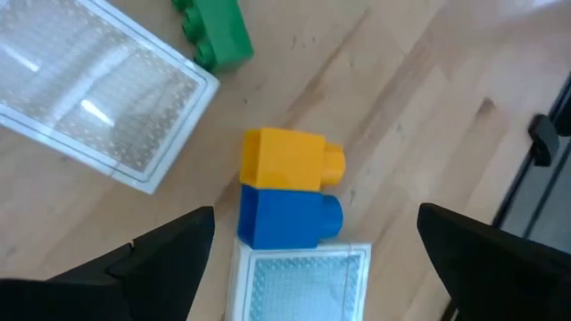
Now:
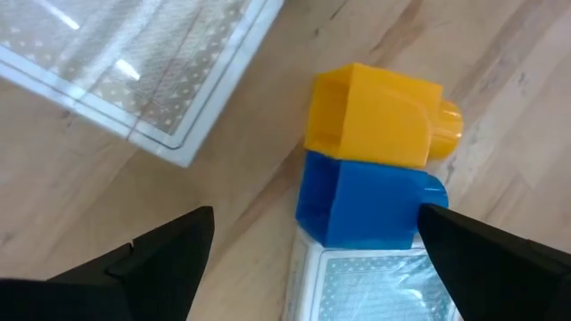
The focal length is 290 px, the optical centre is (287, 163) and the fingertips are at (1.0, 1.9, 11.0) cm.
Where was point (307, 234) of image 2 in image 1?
[241, 242]
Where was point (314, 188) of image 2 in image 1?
[245, 207]
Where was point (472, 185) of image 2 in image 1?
[371, 203]
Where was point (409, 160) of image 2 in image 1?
[308, 187]
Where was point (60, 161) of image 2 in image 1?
[57, 192]
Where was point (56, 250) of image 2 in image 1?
[49, 258]
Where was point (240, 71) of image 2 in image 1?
[190, 130]
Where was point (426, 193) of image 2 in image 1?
[324, 209]
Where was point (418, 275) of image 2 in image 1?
[325, 269]
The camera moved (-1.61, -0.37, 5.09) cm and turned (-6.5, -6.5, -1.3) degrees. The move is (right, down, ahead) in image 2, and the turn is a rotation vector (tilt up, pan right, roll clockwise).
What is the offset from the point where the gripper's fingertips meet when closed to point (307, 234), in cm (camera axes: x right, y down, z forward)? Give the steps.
Match in image 1: (241, 242)
Lens distortion: small
Without the rotation = (241, 242) rotated by (6.5, 6.5, 1.3) degrees = (274, 206)
Shift in x = 274 - 307 = -33 px
Pixels from centre = 274 - 287 = -13 px
Depth = (focal length * move right - pixels from centre * move ahead) / shift = (290 * (-1.61) - (-13) * 5.09) / (-33) = (-466.9 - (-66.17)) / (-33) = -400.73 / (-33) = 12.1 cm
Right of the camera = (x - centre x) * depth / focal length = (307 - 287) * 12.1 / 290 = 0.8 cm
Down from the camera = (y - centre y) * depth / focal length = (234 - 163) * 12.1 / 290 = 3.0 cm
From the fingertips = (right, down, depth) - fingertips = (0.8, 3.0, 12.1) - (1.0, 1.9, 11.0) = (-0.2, 1.1, 1.1) cm
Between the fingers? maybe
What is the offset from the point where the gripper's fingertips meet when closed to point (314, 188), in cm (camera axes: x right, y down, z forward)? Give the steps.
Match in image 1: (245, 207)
Lens distortion: small
Without the rotation = (245, 207) rotated by (6.5, 6.5, 1.3) degrees = (278, 173)
Shift in x = 278 - 314 = -36 px
Pixels from centre = 278 - 287 = -9 px
Depth = (focal length * move right - pixels from centre * move ahead) / shift = (290 * (-1.61) - (-9) * 5.09) / (-36) = (-466.9 - (-45.81)) / (-36) = -421.09 / (-36) = 11.7 cm
Right of the camera = (x - centre x) * depth / focal length = (314 - 287) * 11.7 / 290 = 1.1 cm
Down from the camera = (y - centre y) * depth / focal length = (188 - 163) * 11.7 / 290 = 1.0 cm
From the fingertips = (right, down, depth) - fingertips = (1.1, 1.0, 11.7) - (1.0, 1.9, 11.0) = (0.1, -0.9, 0.7) cm
Between the fingers? maybe
